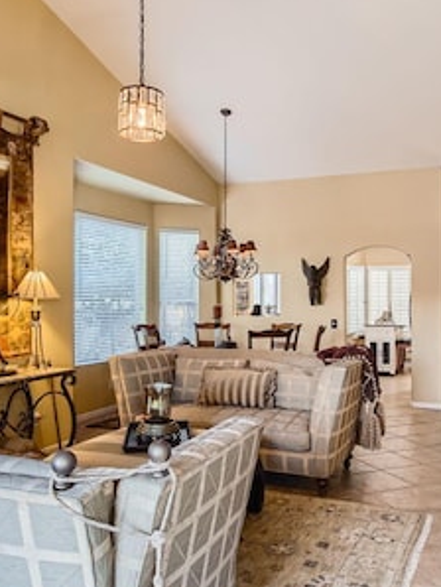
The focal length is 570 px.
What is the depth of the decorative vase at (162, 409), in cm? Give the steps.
Edge pixels: (155, 382), (169, 441)
True size ≈ 32.7 cm
Size in pixels = √((169 − 155)² + (441 − 382)²) = 61 px
Depth = focal length × true size ÷ size in pixels = 570 × 32.7 ÷ 61 = 305.6 cm
